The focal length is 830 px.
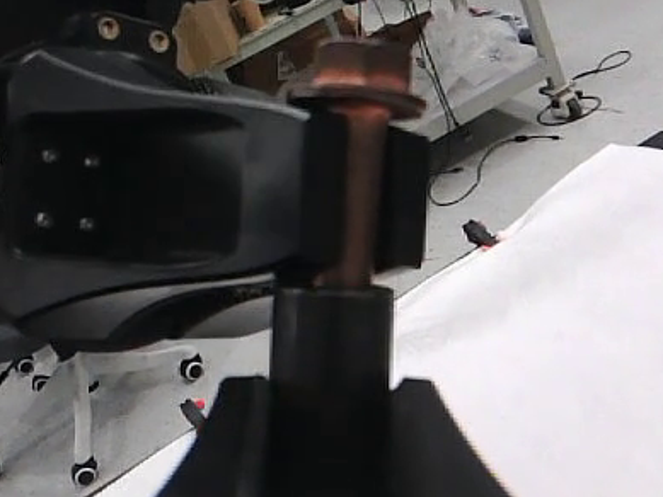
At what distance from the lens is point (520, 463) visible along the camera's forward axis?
1.687 ft

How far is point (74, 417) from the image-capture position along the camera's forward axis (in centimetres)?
217.7

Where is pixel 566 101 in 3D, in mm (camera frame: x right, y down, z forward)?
(671, -421, 2359)

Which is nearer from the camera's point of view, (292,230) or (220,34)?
(292,230)

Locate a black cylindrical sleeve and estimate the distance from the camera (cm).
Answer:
(329, 348), 12.0 cm

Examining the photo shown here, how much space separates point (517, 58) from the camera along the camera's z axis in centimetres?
239.7

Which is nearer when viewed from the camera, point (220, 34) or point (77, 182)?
point (77, 182)

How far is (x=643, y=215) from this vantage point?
0.652 meters

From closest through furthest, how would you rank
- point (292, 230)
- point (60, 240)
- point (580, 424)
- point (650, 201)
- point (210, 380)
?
point (292, 230) < point (60, 240) < point (580, 424) < point (650, 201) < point (210, 380)

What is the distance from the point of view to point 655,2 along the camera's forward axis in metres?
2.715

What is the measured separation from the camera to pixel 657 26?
2.560 metres

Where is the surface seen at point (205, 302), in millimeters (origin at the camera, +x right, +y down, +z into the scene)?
(-22, 10, 148)

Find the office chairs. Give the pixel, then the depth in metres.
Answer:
(82, 422), 1.992 metres

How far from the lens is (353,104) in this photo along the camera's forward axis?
0.119 m

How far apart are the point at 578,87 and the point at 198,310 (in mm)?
2500

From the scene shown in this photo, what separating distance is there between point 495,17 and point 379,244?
254.8 cm

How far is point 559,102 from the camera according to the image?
7.810 ft

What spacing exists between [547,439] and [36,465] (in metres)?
1.837

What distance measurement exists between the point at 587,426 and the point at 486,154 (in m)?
1.948
